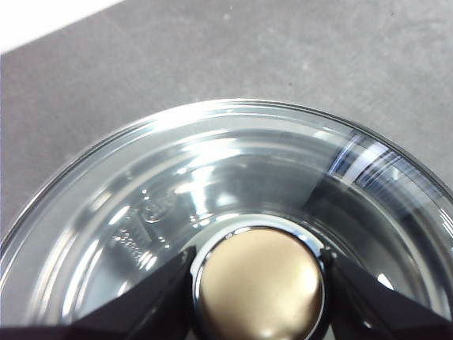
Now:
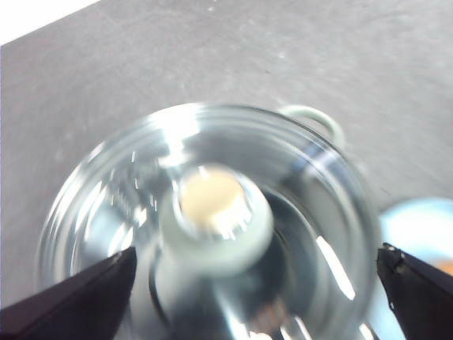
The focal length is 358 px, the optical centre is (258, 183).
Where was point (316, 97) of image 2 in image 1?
[345, 112]
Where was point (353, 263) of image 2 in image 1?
hidden
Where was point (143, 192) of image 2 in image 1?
[154, 230]
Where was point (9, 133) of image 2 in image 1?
[3, 152]
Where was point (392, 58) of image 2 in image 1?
[427, 69]
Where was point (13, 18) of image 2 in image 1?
[12, 26]
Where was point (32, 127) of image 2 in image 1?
[30, 146]
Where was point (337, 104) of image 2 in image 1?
[369, 120]
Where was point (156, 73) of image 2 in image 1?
[168, 86]
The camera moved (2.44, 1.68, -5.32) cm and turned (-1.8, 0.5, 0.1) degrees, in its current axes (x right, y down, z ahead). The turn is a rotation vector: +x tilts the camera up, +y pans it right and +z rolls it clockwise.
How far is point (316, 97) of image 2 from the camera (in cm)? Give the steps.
Match in image 1: (345, 112)
Lens distortion: small
Without the rotation = (345, 112) rotated by (1.8, -0.5, -0.1) degrees = (342, 100)
Disparity in x = 342 − 316 = 26 px
Pixels from centre = 342 − 258 = 84 px
Depth = (focal length × move right − pixels from centre × move ahead) ÷ disparity = (358 × 2.44 − 84 × (-5.32)) ÷ 26 = (873.52 − (-446.88)) ÷ 26 = 1320.4 ÷ 26 = 50.8 cm
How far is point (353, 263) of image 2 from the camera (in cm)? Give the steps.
Match in image 1: hidden, so can't triangulate
Estimated depth ≈ 27.1 cm
